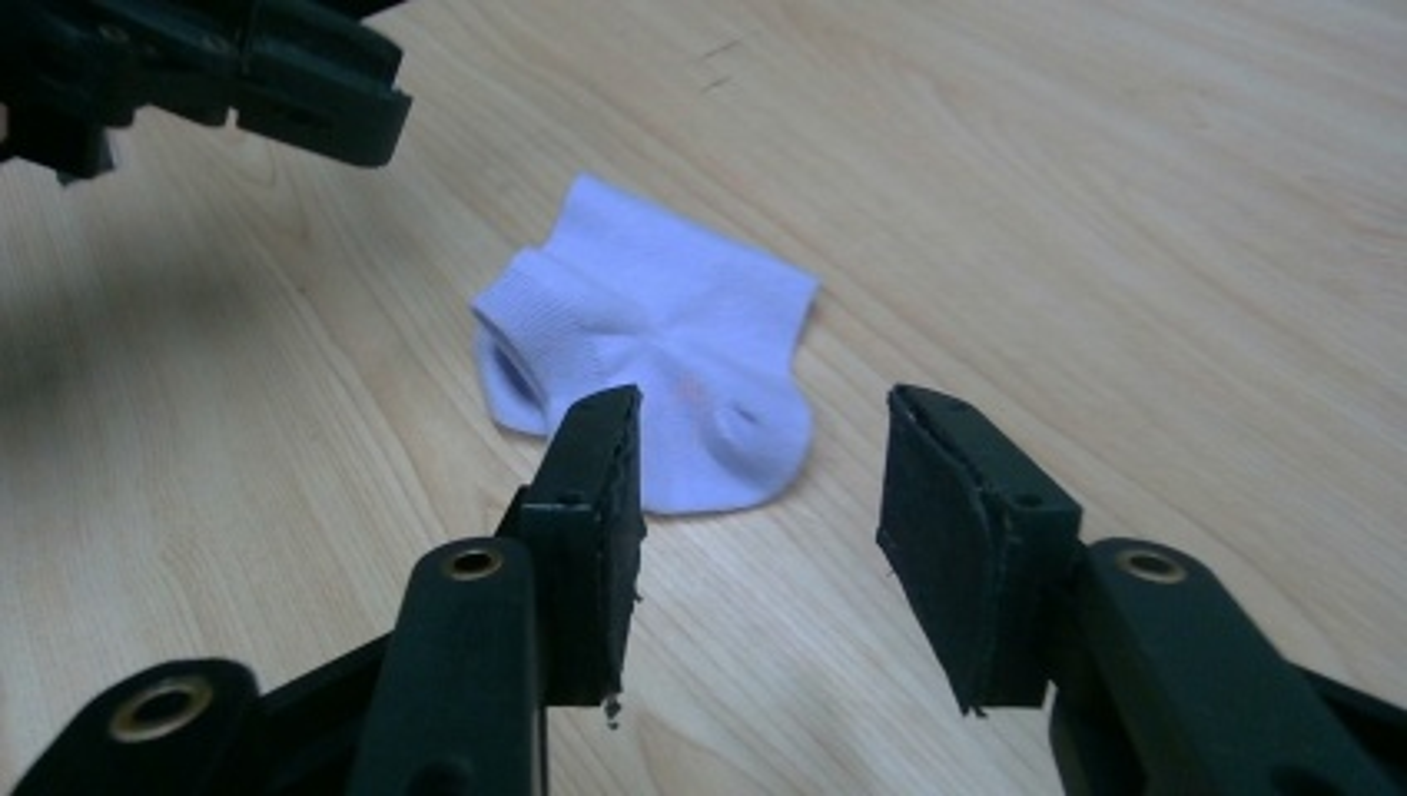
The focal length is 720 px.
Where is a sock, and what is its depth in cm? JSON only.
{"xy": [642, 303], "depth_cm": 20.5}
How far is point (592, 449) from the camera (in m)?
0.086
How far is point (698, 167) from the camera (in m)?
0.270
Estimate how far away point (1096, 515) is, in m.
0.180
